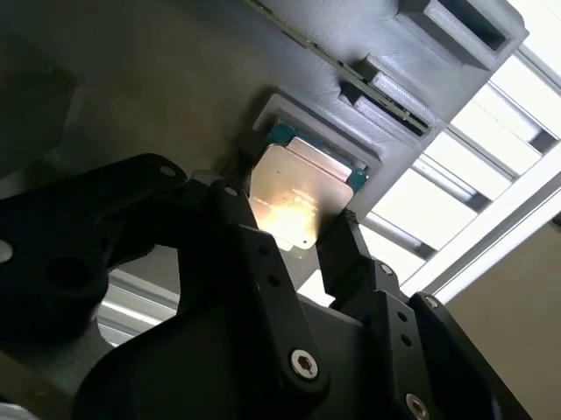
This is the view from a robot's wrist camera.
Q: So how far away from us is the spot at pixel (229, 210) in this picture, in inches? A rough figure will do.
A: 4 inches
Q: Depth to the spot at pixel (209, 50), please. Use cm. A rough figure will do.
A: 14 centimeters
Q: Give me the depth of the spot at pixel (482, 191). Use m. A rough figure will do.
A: 0.18 meters
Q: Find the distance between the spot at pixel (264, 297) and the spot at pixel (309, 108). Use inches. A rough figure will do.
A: 4 inches
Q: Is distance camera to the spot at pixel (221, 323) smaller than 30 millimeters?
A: No
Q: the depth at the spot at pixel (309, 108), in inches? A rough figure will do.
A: 6 inches
